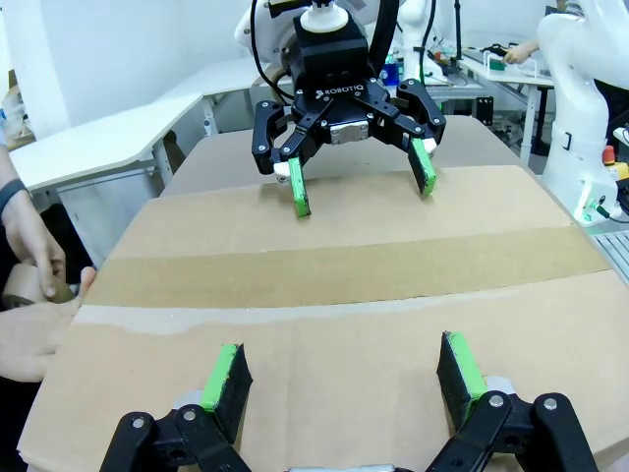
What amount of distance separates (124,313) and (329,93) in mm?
222

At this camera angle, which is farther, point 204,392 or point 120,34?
point 120,34

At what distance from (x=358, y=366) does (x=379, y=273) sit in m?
0.07

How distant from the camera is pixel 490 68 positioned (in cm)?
152.0

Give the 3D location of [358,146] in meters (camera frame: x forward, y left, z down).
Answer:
(0.587, -0.074, -0.161)

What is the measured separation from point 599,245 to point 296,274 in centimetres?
62.1

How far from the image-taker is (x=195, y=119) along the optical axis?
2543 mm

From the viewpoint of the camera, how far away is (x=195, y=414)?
9.4 centimetres

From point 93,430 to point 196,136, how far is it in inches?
109.16

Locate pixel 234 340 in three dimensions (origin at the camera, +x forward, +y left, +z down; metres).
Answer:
(0.160, 0.038, 0.047)

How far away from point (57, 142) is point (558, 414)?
1477mm

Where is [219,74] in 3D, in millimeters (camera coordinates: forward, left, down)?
(1913, 564, -993)

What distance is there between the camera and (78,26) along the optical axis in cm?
124.7

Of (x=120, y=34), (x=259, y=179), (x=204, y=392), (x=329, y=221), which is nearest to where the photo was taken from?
(x=204, y=392)

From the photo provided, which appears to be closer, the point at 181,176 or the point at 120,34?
the point at 181,176

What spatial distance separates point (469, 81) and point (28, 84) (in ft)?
6.87

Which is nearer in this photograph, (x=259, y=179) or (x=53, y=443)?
(x=53, y=443)

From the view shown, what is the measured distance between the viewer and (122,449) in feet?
0.25

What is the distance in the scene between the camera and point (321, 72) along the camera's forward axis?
262 millimetres

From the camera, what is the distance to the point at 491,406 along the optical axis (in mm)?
84

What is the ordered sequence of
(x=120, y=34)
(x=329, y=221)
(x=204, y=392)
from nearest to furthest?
(x=204, y=392)
(x=329, y=221)
(x=120, y=34)

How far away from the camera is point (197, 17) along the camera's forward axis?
2.38 metres

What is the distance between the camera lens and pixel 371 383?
5.30 inches
